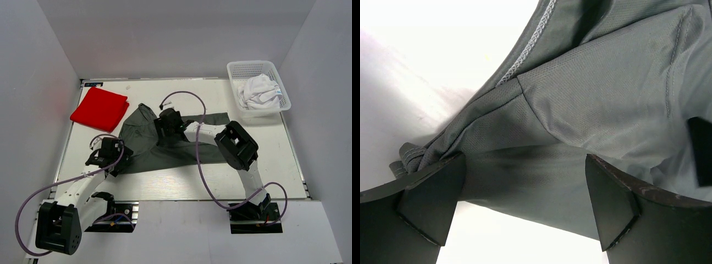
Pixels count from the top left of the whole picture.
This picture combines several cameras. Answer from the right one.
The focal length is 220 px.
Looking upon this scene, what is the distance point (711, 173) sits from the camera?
0.211m

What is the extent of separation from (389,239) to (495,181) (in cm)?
9.7

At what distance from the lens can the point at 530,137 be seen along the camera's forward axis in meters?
0.162

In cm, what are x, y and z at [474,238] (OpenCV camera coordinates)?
(-5.1, 9.4, 19.3)

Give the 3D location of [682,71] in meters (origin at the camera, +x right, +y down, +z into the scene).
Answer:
(0.154, -0.064, 0.218)

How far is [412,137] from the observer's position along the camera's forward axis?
0.438ft

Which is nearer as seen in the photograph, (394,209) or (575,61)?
(394,209)

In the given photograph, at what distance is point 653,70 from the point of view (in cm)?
20.4

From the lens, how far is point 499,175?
6.67 inches

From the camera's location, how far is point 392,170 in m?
0.130

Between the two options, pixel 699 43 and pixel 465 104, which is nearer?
pixel 465 104

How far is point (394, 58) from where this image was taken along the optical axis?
0.112 meters

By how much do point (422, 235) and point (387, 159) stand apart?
2.51 inches

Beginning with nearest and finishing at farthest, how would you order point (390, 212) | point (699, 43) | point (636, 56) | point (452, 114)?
point (390, 212), point (452, 114), point (636, 56), point (699, 43)

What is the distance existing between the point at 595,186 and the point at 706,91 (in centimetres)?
23.7

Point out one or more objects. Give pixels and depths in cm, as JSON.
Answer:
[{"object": "grey cloth", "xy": [602, 99], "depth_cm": 18.8}]

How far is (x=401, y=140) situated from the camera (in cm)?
13.1

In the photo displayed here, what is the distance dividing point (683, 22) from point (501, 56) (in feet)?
0.560
